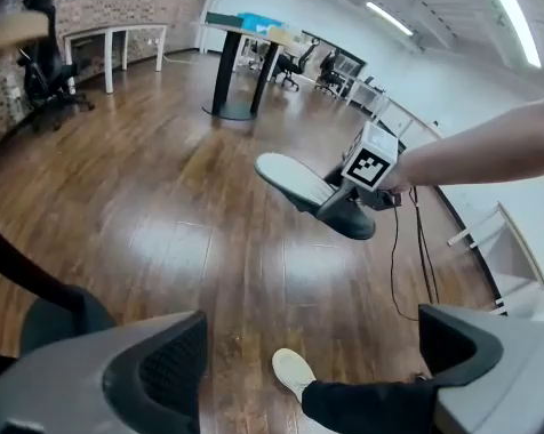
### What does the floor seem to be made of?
Brown wooden planks

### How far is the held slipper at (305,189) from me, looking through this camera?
0.349 m

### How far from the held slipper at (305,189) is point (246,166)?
0.939 m

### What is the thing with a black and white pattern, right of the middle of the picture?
A white cube with a printed marker

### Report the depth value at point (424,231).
1.429 m

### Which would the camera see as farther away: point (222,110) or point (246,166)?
point (222,110)

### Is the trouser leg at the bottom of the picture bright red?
No, the trouser leg is dark, close to black.

